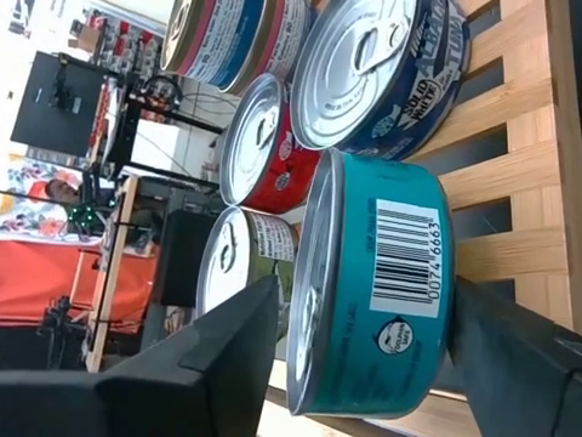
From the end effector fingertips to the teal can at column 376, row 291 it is 0.016 m.
